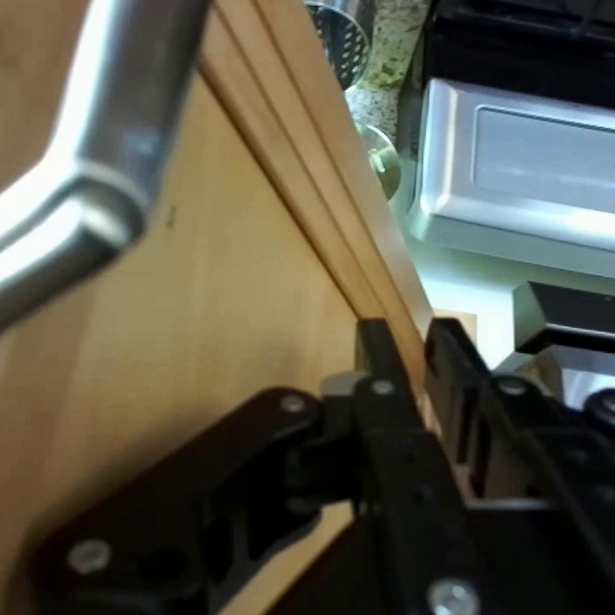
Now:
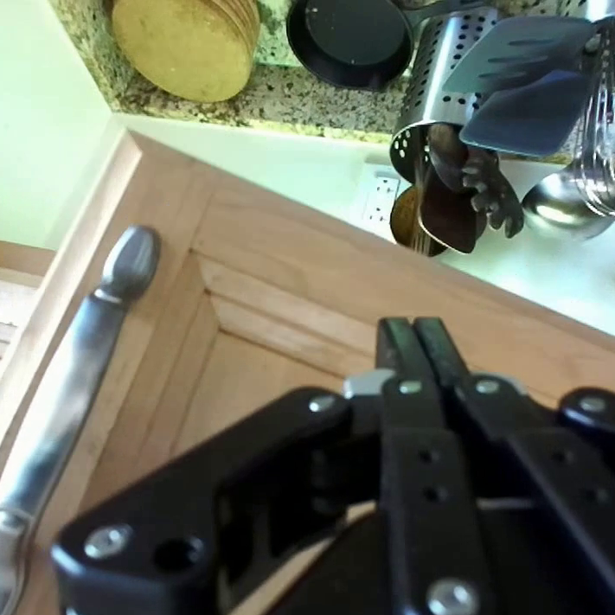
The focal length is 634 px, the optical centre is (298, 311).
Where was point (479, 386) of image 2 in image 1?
on the gripper
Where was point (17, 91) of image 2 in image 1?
out of view
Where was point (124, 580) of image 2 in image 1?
on the gripper
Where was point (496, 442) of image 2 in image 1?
on the gripper
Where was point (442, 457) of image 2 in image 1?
on the gripper
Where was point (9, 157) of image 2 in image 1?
out of view
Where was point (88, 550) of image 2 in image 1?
on the gripper
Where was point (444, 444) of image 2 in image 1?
on the gripper
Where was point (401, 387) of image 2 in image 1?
on the gripper
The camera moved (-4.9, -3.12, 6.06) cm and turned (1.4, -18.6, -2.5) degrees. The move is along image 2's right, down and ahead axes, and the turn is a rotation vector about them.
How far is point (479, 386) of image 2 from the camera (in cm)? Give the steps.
Same point in image 1: it moves with the camera, so can't triangulate
Depth ≈ 13.1 cm
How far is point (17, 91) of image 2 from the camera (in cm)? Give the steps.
Same point in image 1: out of view, so can't triangulate
Depth ≈ 73.7 cm
